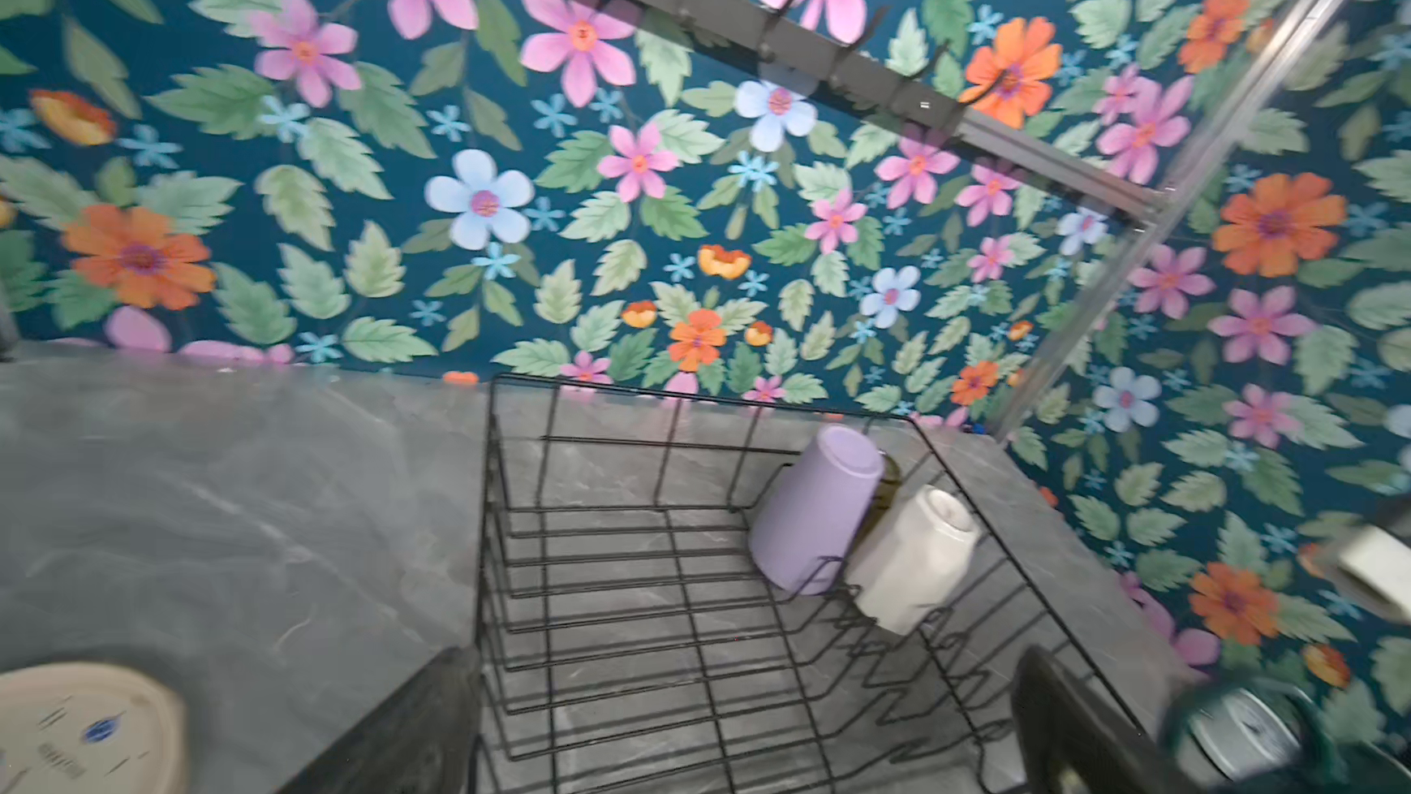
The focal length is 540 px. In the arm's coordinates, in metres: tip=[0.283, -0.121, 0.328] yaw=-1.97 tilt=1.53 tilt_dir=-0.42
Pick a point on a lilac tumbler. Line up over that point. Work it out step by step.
Lilac tumbler: at (824, 489)
Spot straight below the gripper: below the picture
Gap right in the picture ≈ 0.136 m
Gap up in the picture ≈ 0.282 m
Picture right, in the arm's axes = (cos(yaw), sin(yaw)) = (cos(-1.97), sin(-1.97)) = (-0.389, -0.921)
Picture up, in the arm's axes = (-sin(yaw), cos(yaw)) = (0.921, -0.389)
Move = gap right * picture right + gap up * picture up = 0.136 * (-0.389, -0.921) + 0.282 * (0.921, -0.389) = (0.207, -0.235) m
Goal = tip + move = (0.283, -0.121) + (0.207, -0.235) = (0.490, -0.356) m
Distance to move = sqrt(0.207^2 + (-0.235)^2) = 0.313 m
Lined up before the move (within 0.02 m)? 0.313 >= 0.02, so no
